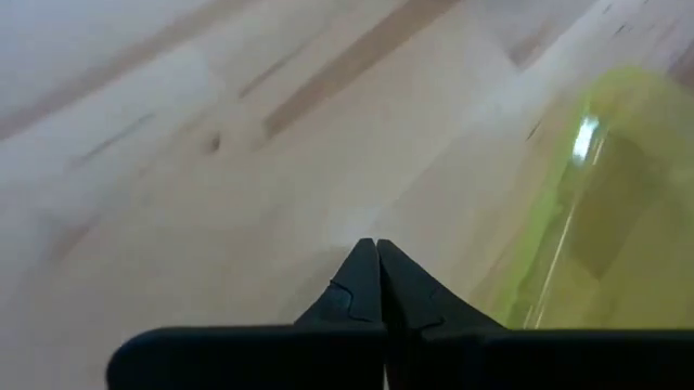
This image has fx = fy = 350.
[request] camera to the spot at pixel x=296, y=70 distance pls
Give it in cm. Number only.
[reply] 13.2
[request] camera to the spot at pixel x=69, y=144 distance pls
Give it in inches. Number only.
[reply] 4.2
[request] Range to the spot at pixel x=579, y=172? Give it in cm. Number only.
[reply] 16.5
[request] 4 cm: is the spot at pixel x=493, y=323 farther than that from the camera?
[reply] Yes.
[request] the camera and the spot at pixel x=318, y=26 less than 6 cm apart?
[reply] No.
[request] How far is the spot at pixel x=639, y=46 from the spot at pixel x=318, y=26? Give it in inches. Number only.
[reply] 7.5
